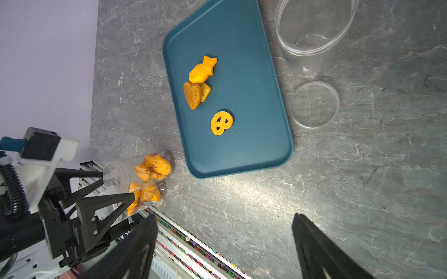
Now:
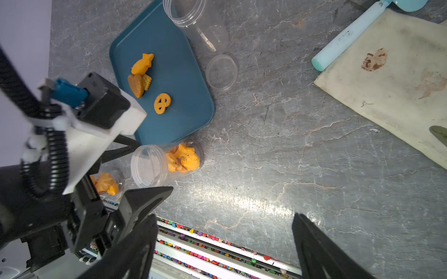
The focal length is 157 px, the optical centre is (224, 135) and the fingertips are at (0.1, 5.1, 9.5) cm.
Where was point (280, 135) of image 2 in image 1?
[388, 211]
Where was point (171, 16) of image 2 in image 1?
[281, 38]
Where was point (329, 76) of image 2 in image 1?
out of view
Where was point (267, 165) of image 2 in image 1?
[355, 239]
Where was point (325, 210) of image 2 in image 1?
out of view
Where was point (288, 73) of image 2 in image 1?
[427, 130]
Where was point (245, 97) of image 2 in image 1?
[341, 145]
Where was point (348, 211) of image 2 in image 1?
out of view
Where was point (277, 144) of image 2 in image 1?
[378, 220]
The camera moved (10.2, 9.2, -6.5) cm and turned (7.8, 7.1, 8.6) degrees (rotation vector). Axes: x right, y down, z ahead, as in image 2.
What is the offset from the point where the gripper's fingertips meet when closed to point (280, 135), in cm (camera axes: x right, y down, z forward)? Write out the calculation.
Same point in image 1: (388, 211)
Lens distortion: small
Corrected for the turn = (388, 211) rotated by (-7.8, -7.1, -8.6) degrees = (370, 205)
Shift in x = 370 - 280 = 90 px
Pixels from centre = 370 - 224 = 146 px
Depth = (focal length · move right - pixels from centre · move ahead) / shift = (157 · 10.2 - 146 · (-6.5)) / 90 = (1601.4 - (-949)) / 90 = 2550.4 / 90 = 28.3 cm
Right of the camera = (x - centre x) · depth / focal length = (280 - 224) · 28.3 / 157 = 10.1 cm
Down from the camera = (y - centre y) · depth / focal length = (135 - 135) · 28.3 / 157 = 0.0 cm
Offset = (right, down, depth) - fingertips = (10.1, 0.0, 28.3) - (0.1, 5.1, 9.5) = (10.0, -5.1, 18.8) cm
Between the fingers? no
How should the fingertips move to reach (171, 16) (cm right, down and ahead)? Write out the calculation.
Same point in image 1: (281, 38)
Lens distortion: small
Corrected for the turn = (281, 38) rotated by (-7.8, -7.1, -8.6) degrees = (245, 63)
Shift in x = 245 - 171 = 74 px
Pixels from centre = 245 - 224 = 21 px
Depth = (focal length · move right - pixels from centre · move ahead) / shift = (157 · 10.2 - 21 · (-6.5)) / 74 = (1601.4 - (-136.5)) / 74 = 1737.9 / 74 = 23.5 cm
Right of the camera ≈ -8.0 cm
Down from the camera ≈ -16.7 cm
Offset = (right, down, depth) - fingertips = (-8.0, -16.7, 23.5) - (0.1, 5.1, 9.5) = (-8.1, -21.8, 14.0) cm
Between the fingers? no
